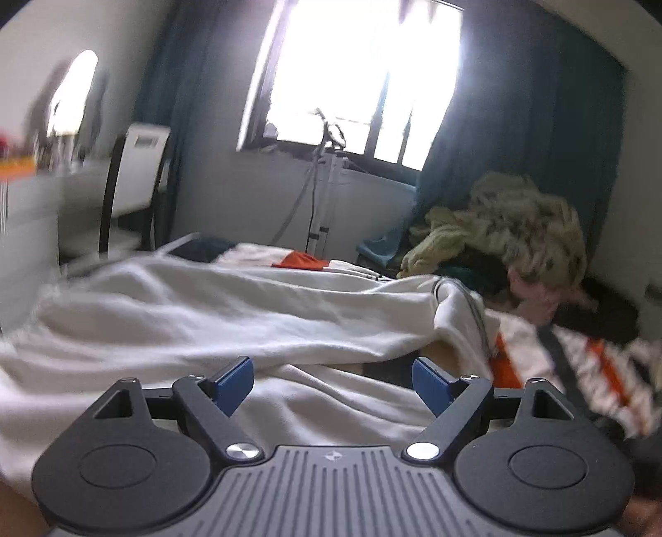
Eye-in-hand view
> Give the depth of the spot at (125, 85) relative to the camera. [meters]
The camera is 1.238 m from the spot at (125, 85).
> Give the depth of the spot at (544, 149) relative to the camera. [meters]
The camera is 1.442 m from the spot at (544, 149).
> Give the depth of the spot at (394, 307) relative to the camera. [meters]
The camera is 0.490 m from the spot at (394, 307).
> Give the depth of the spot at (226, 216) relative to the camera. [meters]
The camera is 1.763 m from the spot at (226, 216).
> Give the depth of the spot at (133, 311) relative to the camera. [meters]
The camera is 0.295 m from the spot at (133, 311).
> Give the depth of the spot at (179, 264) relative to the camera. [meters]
The camera is 0.396 m from the spot at (179, 264).
